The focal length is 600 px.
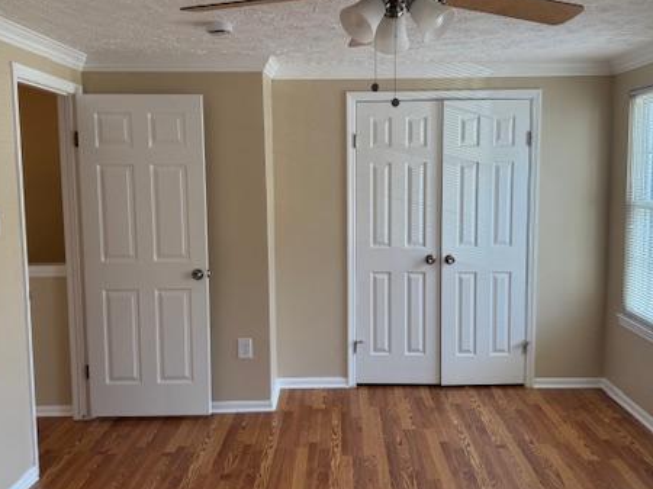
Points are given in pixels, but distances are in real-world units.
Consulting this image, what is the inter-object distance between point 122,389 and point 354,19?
291 cm

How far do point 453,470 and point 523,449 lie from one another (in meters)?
0.49

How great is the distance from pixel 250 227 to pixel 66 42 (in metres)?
1.41

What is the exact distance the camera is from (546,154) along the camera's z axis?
157 inches

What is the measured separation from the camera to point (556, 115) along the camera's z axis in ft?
13.0

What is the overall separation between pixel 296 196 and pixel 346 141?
19.7 inches

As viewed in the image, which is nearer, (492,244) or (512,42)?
(512,42)

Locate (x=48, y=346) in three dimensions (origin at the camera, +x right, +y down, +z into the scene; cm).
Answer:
(-172, 63, 380)

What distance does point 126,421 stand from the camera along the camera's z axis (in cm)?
376

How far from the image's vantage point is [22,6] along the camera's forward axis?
2511 mm

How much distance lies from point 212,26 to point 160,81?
37.9 inches

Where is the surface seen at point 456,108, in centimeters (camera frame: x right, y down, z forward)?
(87, -92, 399)

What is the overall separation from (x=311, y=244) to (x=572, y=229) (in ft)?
5.89

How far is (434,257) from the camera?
4098mm

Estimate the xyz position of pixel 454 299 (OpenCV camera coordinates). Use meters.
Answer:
(0.89, 0.38, 4.13)

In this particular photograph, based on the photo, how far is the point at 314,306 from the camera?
4190 millimetres

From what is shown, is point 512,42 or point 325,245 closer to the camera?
point 512,42

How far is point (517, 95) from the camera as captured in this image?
396cm

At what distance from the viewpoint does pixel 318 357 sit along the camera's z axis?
4239 millimetres

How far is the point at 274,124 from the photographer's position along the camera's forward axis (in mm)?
4051

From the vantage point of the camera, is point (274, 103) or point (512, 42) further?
point (274, 103)
